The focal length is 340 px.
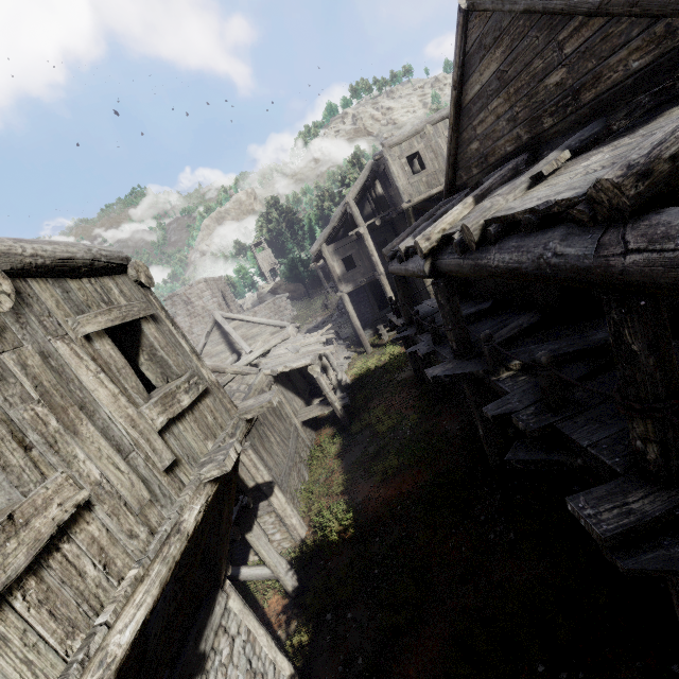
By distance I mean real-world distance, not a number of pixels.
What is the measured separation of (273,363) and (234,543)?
7.33m

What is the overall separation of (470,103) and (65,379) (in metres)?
8.92

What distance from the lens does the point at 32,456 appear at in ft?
8.09

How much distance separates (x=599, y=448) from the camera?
3.71 m

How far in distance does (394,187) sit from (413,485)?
46.3ft

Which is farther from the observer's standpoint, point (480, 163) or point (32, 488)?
point (480, 163)

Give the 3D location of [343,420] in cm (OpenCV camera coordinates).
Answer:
(17, 382, 1596)

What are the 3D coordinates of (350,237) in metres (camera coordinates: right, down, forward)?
(0.71, -6.51, 21.59)

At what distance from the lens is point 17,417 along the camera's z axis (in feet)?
8.14

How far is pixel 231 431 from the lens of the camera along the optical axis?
4930 mm

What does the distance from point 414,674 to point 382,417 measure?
8868 mm

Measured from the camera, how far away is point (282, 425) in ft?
47.9

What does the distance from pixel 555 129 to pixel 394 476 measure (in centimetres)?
939

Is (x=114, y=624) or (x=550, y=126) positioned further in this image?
(x=550, y=126)

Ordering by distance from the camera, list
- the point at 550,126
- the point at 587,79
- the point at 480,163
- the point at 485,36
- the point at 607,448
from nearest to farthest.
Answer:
the point at 607,448 < the point at 587,79 < the point at 550,126 < the point at 485,36 < the point at 480,163

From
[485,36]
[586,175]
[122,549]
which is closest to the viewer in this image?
[122,549]

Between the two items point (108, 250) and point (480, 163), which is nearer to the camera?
point (108, 250)

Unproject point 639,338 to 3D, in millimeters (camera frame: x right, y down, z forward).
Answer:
(2473, -4, 2801)

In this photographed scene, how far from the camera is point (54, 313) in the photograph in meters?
3.25

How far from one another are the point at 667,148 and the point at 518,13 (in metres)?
4.57

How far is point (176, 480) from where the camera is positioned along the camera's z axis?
3607 mm

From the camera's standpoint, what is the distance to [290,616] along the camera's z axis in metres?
8.84

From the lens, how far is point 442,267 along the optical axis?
6391 mm
